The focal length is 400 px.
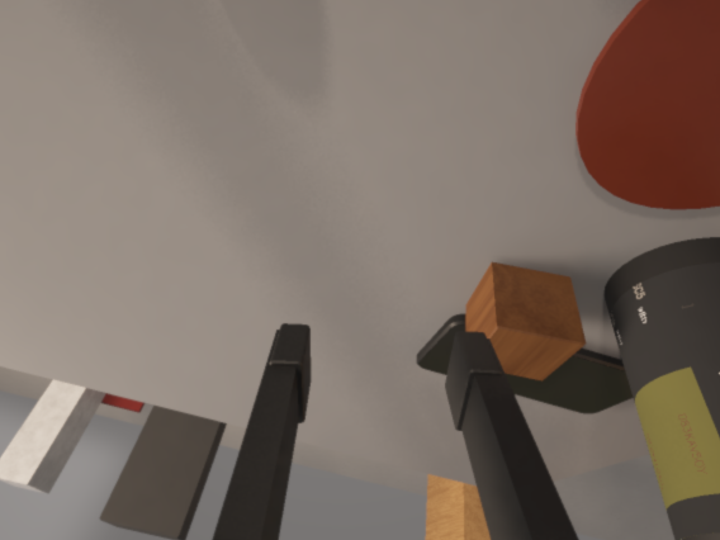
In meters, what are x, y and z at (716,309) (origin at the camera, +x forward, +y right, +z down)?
(0.165, 0.142, 0.016)

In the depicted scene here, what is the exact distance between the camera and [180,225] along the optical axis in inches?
9.11

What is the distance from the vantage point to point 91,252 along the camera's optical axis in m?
0.267

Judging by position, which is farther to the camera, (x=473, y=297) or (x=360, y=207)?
(x=473, y=297)

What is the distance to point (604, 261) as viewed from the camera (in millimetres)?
206

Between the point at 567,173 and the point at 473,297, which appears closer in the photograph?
the point at 567,173

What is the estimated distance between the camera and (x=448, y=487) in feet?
5.577

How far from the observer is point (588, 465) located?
43.0 centimetres

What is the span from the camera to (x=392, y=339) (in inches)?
11.57

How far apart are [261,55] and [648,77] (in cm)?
13.4

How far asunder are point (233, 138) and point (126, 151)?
61 millimetres

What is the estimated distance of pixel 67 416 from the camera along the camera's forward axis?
2100mm

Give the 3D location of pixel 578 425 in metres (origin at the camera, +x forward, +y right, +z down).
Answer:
(0.357, 0.191, 0.137)

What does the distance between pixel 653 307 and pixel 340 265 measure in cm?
15.4

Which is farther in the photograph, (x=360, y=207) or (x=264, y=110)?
(x=360, y=207)

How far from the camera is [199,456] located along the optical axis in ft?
3.980

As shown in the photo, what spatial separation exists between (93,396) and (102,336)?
97.59 inches

